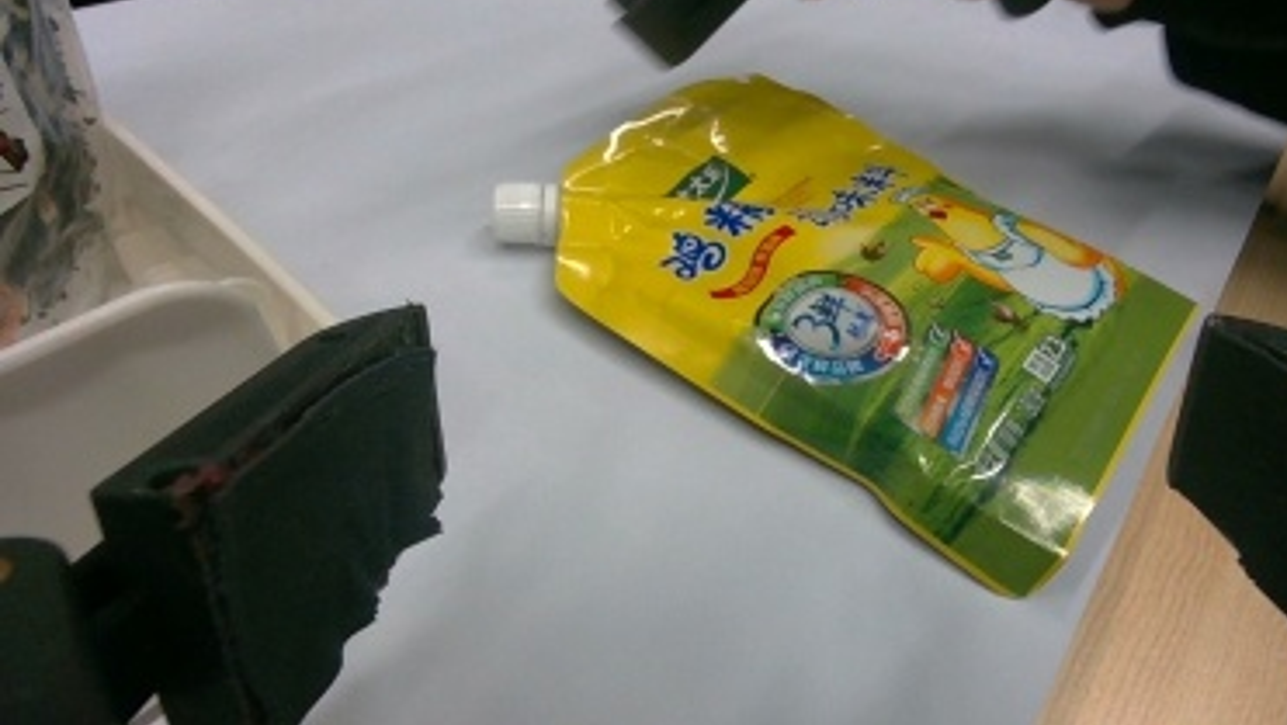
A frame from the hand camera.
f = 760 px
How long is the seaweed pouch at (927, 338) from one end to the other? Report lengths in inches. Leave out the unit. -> 7.4
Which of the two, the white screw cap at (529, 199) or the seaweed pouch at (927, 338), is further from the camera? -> white screw cap
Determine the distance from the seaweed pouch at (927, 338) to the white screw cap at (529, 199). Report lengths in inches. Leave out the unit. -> 5.2
